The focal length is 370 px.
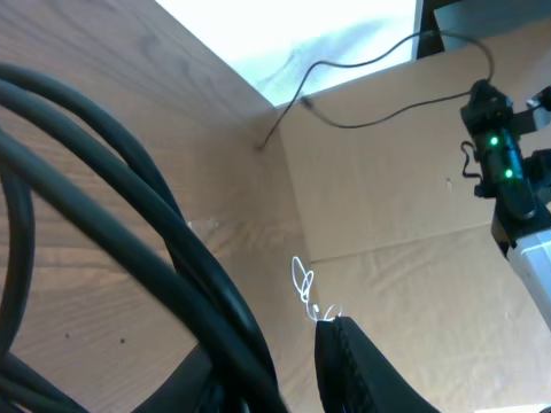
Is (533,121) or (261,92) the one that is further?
(261,92)

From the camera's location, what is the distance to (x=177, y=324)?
375 millimetres

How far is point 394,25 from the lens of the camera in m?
0.721

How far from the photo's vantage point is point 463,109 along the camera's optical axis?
57.3cm

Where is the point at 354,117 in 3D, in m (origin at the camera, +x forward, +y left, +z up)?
(0.921, -0.196, 0.221)

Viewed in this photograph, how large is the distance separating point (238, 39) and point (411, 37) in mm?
383

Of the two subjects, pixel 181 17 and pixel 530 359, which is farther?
pixel 530 359

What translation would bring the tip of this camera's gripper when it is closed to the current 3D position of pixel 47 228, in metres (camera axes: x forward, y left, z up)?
(0.169, 0.162, 0.018)

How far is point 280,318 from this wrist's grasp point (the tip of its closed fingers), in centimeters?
58.3

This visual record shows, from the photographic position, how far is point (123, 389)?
0.292 meters

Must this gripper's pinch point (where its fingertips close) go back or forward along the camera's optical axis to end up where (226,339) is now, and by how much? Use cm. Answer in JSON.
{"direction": "back", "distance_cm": 2.3}

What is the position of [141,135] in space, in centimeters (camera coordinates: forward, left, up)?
(39.8, 14.1, 7.5)

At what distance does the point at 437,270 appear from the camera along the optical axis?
85.1 centimetres

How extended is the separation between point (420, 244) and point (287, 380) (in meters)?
0.454

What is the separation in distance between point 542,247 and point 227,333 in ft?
1.598

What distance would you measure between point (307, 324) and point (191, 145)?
0.479 m

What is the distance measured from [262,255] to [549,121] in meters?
0.487

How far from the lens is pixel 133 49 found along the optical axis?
1.394 ft

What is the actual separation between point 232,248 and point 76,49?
30.9 centimetres

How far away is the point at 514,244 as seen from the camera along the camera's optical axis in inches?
17.68

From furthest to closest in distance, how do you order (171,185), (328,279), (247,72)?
(328,279) → (247,72) → (171,185)

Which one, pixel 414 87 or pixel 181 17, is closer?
pixel 181 17

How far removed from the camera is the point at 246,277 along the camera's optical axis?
1.839 feet

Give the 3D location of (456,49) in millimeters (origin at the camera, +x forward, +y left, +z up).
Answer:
(849, -421, 365)

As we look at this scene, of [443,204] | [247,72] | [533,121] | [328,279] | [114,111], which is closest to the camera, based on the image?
[114,111]

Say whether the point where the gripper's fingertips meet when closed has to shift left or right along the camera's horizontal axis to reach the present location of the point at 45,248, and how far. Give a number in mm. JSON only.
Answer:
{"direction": "left", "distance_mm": 160}

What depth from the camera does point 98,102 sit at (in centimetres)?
34.7
